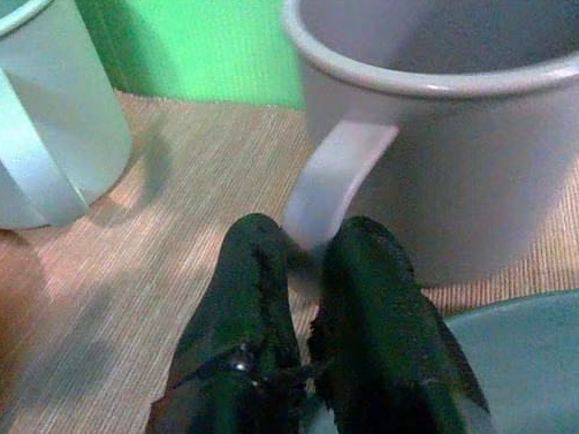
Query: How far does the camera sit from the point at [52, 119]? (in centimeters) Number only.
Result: 15.0
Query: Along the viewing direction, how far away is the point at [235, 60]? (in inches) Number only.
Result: 8.0
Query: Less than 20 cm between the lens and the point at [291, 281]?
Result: Yes
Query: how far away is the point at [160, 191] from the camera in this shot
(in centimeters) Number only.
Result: 18.9
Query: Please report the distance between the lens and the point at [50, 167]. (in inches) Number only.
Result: 5.0
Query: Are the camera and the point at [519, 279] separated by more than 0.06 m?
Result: Yes
